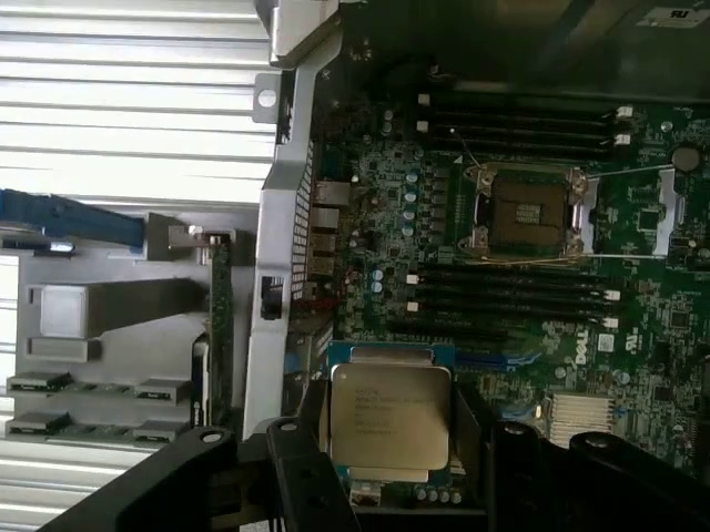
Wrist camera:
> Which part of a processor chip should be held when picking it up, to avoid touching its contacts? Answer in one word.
Edges
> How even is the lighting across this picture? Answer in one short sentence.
The lighting is uneven, with the ridged surface on the left very bright and the inside of the computer case much darker.
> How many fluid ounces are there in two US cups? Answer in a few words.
16 fluid ounces
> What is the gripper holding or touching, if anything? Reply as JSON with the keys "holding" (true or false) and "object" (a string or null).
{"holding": true, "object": "square metal-topped processor chip"}
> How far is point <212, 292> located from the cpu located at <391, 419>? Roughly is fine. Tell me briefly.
19 centimeters or so.
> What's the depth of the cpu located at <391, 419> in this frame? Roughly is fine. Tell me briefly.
Maybe 14 centimeters.
